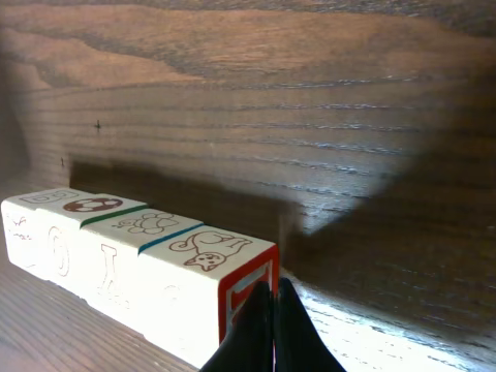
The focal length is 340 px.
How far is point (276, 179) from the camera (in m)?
0.101
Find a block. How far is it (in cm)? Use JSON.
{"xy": [202, 269], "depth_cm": 8.8}
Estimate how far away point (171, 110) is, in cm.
11.9
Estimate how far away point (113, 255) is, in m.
0.103
